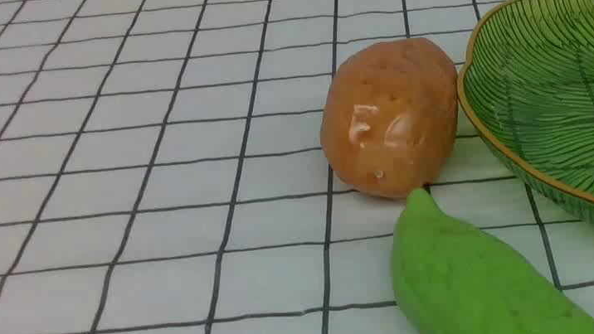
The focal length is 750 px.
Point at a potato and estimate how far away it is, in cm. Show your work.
Position in the image: (389, 114)
Edge pixels: (324, 108), (457, 124)
Size in the image = sqrt((457 - 324)^2 + (124 - 108)^2) = 134 px
Real size: about 6.1 cm
Depth = focal length * real size / size in the image = 750 * 6.1 / 134 = 34.1 cm
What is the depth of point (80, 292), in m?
0.33
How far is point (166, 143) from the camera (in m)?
0.41
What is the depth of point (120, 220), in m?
0.36
